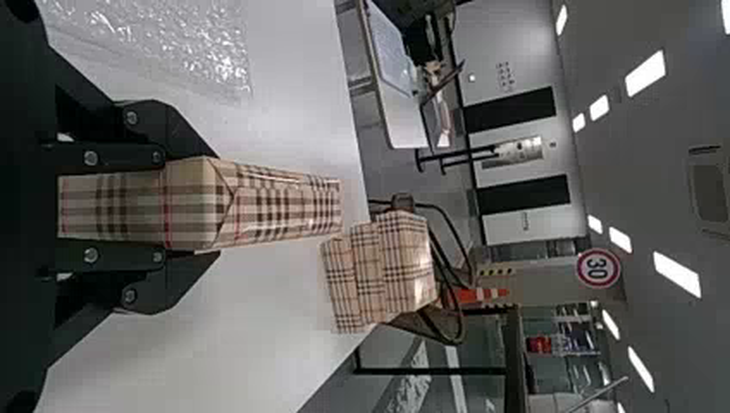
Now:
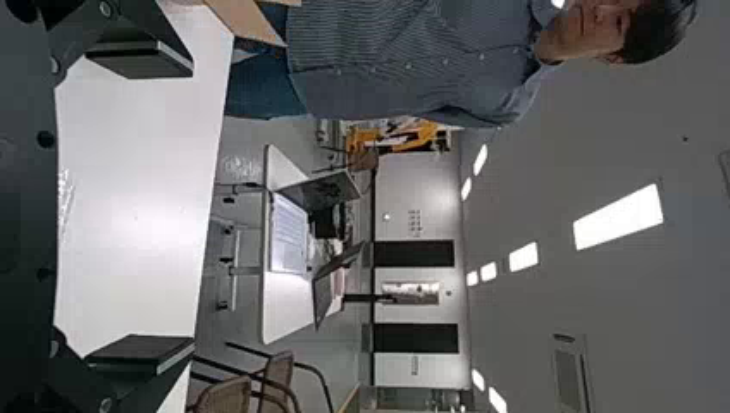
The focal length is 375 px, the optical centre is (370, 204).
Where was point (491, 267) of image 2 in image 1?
[601, 102]
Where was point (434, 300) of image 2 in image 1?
[537, 154]
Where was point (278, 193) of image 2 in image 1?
[370, 1]
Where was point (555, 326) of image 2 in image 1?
[692, 140]
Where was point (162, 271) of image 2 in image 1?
out of view
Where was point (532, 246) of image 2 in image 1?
[657, 57]
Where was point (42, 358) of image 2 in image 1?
on the gripper
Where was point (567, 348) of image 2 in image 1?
[707, 161]
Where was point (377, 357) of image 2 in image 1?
[485, 219]
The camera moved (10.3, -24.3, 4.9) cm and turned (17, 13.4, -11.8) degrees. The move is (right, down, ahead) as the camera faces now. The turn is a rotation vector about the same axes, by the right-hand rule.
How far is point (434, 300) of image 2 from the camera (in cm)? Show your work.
In image 1: (537, 154)
Lens distortion: small
With the camera's turn undone = (537, 154) rotated by (-17, -13.4, 11.8) degrees = (437, 290)
Disparity in y = 290 - 300 = -10 px
Pixels from centre = 290 - 204 = 86 px
Depth = (focal length * move down - pixels from centre * move ahead) / disparity = (375 * (-24.3) - 86 * 4.9) / (-10) = (-9112.5 - 421.4) / (-10) = -9533.9 / (-10) = 953.4 cm
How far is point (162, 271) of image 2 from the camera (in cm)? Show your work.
In image 1: out of view, so can't triangulate
Estimated depth: about 46.2 cm
